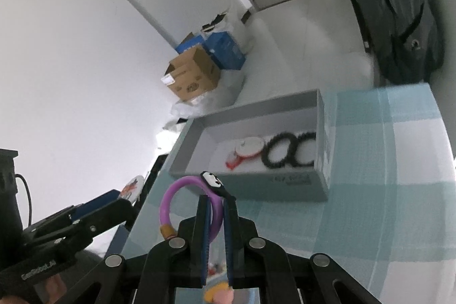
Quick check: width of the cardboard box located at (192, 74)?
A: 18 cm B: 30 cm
B: 30 cm

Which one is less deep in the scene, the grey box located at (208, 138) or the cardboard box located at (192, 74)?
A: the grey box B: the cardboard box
A: the grey box

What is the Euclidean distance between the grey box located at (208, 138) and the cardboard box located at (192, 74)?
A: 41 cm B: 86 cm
B: 86 cm

